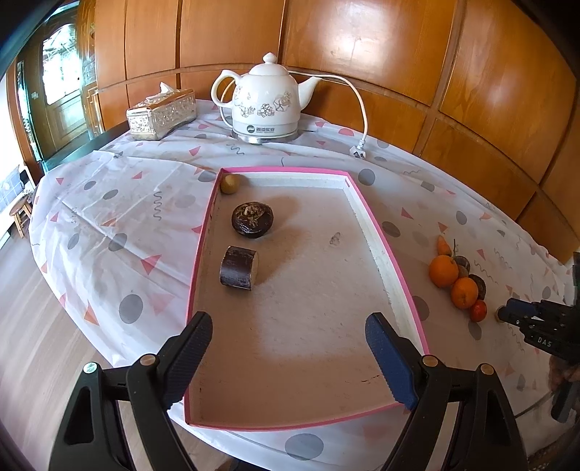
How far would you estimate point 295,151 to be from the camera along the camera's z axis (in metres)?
0.39

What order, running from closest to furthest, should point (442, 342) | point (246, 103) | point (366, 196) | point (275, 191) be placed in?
point (442, 342) → point (275, 191) → point (366, 196) → point (246, 103)

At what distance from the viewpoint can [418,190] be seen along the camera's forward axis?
1.164ft

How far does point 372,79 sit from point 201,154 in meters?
0.41

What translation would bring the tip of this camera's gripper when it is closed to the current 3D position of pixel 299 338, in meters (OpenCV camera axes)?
(0.010, 0.037, 0.048)

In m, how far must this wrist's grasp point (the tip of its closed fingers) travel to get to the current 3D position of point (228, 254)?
0.08

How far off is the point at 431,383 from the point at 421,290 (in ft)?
0.67

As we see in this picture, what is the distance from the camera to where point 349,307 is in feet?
0.67

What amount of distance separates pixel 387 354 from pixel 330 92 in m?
0.55

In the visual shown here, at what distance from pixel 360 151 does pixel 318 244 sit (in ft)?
0.87

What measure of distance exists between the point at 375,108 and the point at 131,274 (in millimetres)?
561

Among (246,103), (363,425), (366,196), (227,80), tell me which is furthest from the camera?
(227,80)

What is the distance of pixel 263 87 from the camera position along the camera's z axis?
0.34 metres

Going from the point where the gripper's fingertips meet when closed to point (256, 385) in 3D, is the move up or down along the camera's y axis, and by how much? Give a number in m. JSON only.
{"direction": "down", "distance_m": 0.068}

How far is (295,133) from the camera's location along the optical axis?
0.45 metres

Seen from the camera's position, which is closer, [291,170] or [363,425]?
[363,425]

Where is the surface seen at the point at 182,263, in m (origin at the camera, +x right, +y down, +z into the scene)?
(-0.111, 0.011, 0.216)

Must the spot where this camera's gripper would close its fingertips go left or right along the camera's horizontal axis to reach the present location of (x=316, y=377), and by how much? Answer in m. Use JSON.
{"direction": "right", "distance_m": 0.023}

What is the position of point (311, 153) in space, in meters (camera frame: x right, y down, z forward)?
(0.043, -0.180, 0.376)

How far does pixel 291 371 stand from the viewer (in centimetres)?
16.0

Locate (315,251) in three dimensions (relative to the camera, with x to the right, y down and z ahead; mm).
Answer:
(29, -1, 242)

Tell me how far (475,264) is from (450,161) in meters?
0.29

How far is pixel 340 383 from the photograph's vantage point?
0.510 feet

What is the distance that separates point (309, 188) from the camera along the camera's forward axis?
0.32 meters

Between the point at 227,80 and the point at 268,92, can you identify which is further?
the point at 227,80

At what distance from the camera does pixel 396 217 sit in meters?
0.31

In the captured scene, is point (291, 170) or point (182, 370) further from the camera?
point (291, 170)
